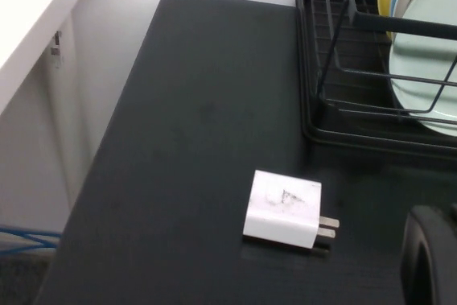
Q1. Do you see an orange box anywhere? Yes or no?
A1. No.

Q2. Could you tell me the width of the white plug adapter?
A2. 0.052m.

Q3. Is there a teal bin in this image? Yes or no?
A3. No.

